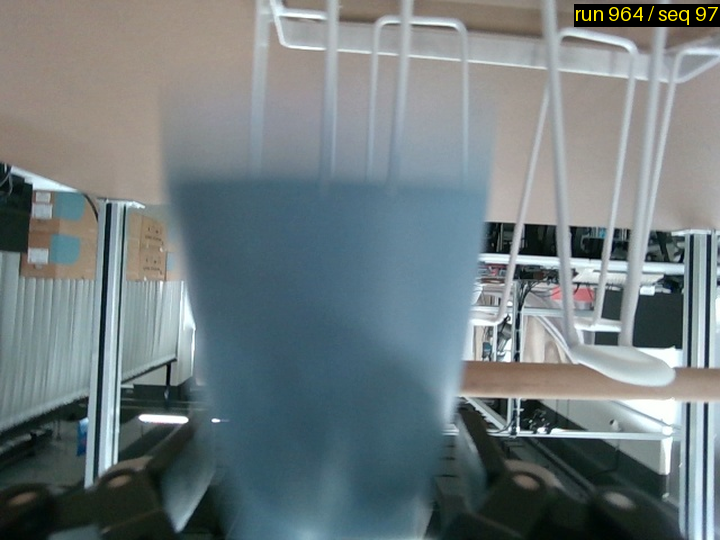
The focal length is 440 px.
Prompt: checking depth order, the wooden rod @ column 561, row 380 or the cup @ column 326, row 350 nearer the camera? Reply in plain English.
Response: The cup is closest.

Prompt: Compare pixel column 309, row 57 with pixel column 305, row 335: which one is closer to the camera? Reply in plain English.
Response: Pixel column 305, row 335 is the nearer one.

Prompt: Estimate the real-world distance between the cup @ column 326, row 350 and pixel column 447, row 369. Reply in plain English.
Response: Best guess: 0.034 meters.

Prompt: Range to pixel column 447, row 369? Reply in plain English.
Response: I'd say 0.118 meters.

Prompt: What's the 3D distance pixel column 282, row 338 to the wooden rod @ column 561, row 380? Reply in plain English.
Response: Straight line: 0.110 meters.

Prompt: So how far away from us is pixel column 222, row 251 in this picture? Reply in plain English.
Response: Estimated at 0.103 meters.

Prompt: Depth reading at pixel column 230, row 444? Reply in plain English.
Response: The depth is 0.116 meters.

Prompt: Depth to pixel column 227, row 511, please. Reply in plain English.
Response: 0.120 meters from the camera.

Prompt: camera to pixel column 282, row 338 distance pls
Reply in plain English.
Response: The depth is 0.107 meters.

